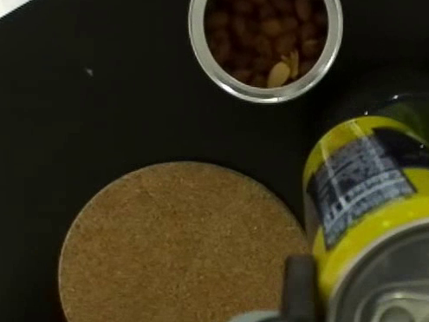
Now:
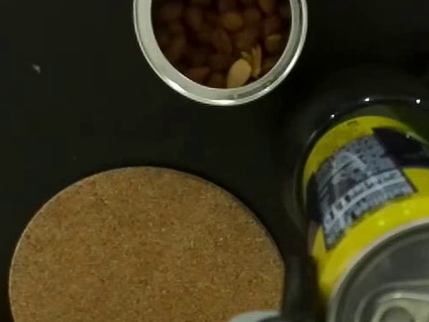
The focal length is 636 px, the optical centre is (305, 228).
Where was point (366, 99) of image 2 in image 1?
[395, 96]
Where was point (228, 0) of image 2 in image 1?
[268, 9]
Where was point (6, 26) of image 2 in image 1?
[63, 33]
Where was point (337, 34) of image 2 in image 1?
[363, 40]
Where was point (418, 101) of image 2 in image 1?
out of view
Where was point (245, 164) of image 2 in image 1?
[278, 159]
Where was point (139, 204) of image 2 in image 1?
[181, 196]
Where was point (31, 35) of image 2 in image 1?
[86, 41]
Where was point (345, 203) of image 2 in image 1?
moved
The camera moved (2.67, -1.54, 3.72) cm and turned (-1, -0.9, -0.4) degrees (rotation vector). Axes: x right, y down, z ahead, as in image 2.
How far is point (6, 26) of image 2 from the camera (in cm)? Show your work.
Match in image 1: (63, 33)
Lens distortion: small
Corrected for the turn = (63, 33) rotated by (1, 0.9, 0.4) degrees = (74, 20)
Shift in x = 74 − 6 = 68 px
Pixels from centre = 74 − 305 = -231 px
Depth = (focal length × move right − pixels from centre × move ahead) ÷ shift = (636 × 2.67 − (-231) × 3.72) ÷ 68 = (1698.12 − (-859.32)) ÷ 68 = 2557.44 ÷ 68 = 37.6 cm
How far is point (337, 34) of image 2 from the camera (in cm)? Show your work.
Match in image 1: (363, 40)
Lens distortion: small
Corrected for the turn = (363, 40) rotated by (1, 0.9, 0.4) degrees = (375, 28)
Shift in x = 375 − 337 = 38 px
Pixels from centre = 375 − 305 = 70 px
Depth = (focal length × move right − pixels from centre × move ahead) ÷ shift = (636 × 2.67 − 70 × 3.72) ÷ 38 = (1698.12 − 260.4) ÷ 38 = 1437.72 ÷ 38 = 37.8 cm
